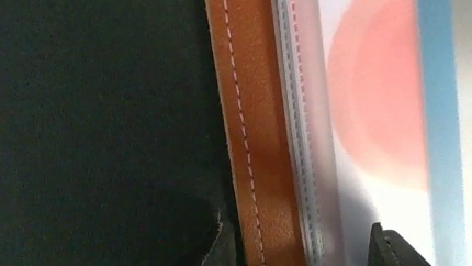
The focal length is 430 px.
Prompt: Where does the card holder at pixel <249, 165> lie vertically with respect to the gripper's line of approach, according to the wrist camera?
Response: According to the wrist camera, the card holder at pixel <249, 165> sits relative to the claw's center line at 1.8 centimetres up.

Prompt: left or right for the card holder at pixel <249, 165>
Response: Aligning the TCP with the card holder at pixel <249, 165> requires a shift to the left.

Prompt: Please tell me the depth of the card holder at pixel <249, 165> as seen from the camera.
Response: Measured from the camera, the card holder at pixel <249, 165> is 9.5 centimetres away.

